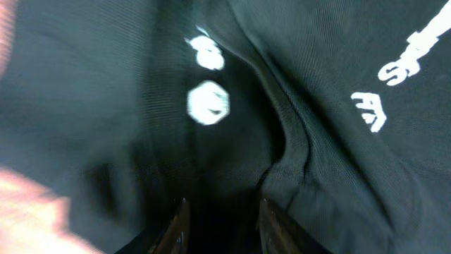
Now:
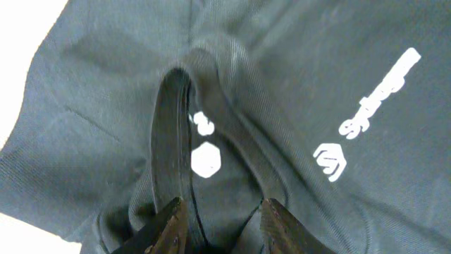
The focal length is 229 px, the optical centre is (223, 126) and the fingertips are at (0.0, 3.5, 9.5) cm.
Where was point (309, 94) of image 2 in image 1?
[342, 27]
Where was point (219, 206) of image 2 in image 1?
[227, 156]
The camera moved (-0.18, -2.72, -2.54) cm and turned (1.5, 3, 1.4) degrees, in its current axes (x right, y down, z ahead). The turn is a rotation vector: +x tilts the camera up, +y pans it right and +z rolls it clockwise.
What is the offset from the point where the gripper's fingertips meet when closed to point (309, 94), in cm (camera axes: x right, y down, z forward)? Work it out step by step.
In image 1: (342, 27)
Lens distortion: small
Corrected for the turn = (342, 27) rotated by (-1.5, -3, -1.4) degrees = (324, 34)
Parallax in y = 34 − 94 = -60 px
Pixels from centre = 34 − 126 = -92 px
Depth = (focal length × move down − pixels from centre × move ahead) / parallax = (229 × (-2.72) − (-92) × (-2.54)) / (-60) = (-622.88 − 233.68) / (-60) = -856.56 / (-60) = 14.3 cm
Right of the camera = (x − centre x) × depth / focal length = (309 − 223) × 14.3 / 229 = 5.4 cm
Down from the camera = (y − centre y) × depth / focal length = (94 − 126) × 14.3 / 229 = -2.0 cm
Offset = (right, down, depth) − fingertips = (5.4, -2.0, 14.3) − (0.0, 3.5, 9.5) = (5.4, -5.5, 4.8) cm
Would closing now pinch that exact spot? no
